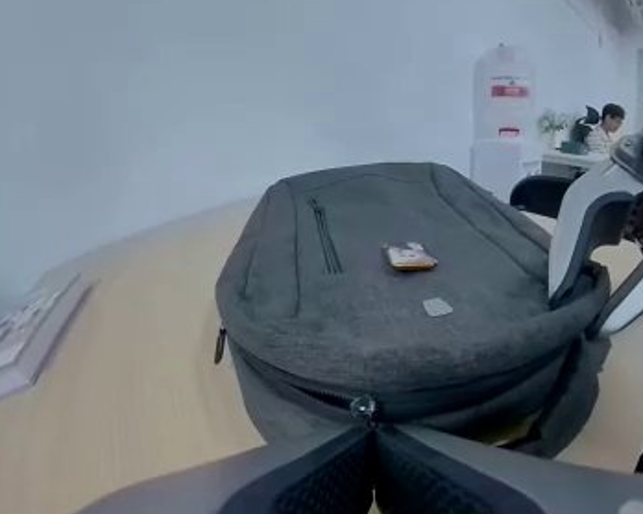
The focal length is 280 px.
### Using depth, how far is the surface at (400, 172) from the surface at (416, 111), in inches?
34.9

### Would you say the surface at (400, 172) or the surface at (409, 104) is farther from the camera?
surface at (409, 104)

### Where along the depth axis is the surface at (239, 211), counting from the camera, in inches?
28.6

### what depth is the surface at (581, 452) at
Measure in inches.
3.7

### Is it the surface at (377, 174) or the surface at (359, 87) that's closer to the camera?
surface at (377, 174)

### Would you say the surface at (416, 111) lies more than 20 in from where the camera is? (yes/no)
yes

